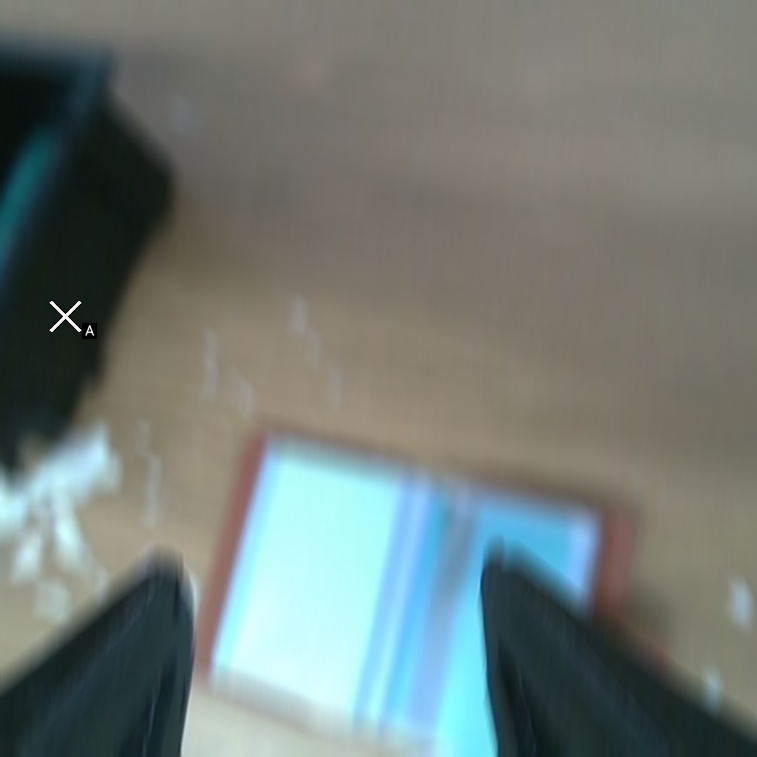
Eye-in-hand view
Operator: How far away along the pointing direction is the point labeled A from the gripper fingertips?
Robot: approx. 190 millimeters
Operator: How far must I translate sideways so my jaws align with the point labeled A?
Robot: left 121 millimeters
